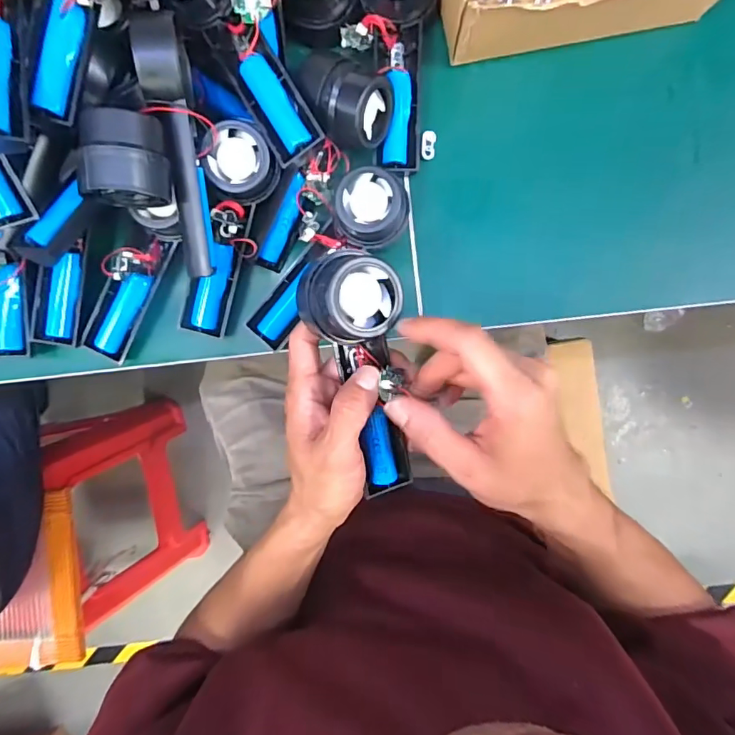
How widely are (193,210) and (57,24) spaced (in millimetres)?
124

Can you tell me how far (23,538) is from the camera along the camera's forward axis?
0.605 meters

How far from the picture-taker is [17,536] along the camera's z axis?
594mm

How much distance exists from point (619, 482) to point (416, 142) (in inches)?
38.67

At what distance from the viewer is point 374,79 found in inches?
13.04

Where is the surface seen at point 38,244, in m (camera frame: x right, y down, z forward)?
(-0.208, -0.078, 0.309)

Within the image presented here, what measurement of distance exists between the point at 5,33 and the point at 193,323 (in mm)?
202

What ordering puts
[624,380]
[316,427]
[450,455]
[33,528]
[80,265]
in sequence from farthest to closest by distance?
[624,380]
[33,528]
[80,265]
[316,427]
[450,455]

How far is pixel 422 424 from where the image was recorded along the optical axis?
0.279 metres

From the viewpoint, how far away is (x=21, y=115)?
0.280 meters

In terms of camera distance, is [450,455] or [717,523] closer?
[450,455]

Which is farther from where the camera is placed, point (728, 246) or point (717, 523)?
point (717, 523)

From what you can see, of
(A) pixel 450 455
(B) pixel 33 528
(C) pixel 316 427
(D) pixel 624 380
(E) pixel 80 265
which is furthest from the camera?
(D) pixel 624 380

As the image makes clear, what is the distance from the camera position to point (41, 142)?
32.3cm

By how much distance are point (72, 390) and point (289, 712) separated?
3.430ft

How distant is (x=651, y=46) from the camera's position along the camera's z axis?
397mm

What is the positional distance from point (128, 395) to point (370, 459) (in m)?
0.961

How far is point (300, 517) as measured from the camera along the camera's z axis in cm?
32.2

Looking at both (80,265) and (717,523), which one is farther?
(717,523)

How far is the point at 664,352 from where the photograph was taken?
1.063m

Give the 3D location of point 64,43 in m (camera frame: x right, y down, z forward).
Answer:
(-0.181, -0.194, 0.291)

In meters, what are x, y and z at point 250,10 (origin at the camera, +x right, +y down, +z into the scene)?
(-0.076, -0.230, 0.314)

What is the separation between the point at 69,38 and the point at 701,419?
123.0 cm
